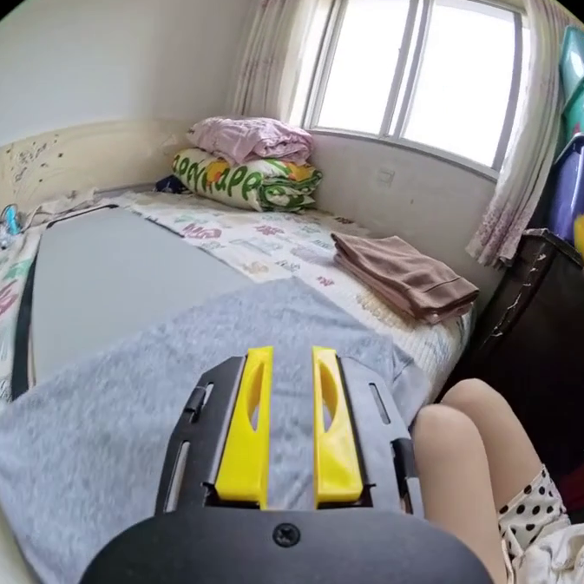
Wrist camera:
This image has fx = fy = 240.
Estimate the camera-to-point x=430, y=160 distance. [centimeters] around 130 cm
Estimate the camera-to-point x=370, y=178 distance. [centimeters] around 161 cm
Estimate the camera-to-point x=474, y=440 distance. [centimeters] around 26 cm
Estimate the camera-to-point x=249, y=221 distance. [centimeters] around 128 cm
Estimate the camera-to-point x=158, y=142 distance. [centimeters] around 196 cm
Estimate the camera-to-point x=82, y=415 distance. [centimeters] around 21 cm
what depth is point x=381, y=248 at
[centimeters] around 96 cm
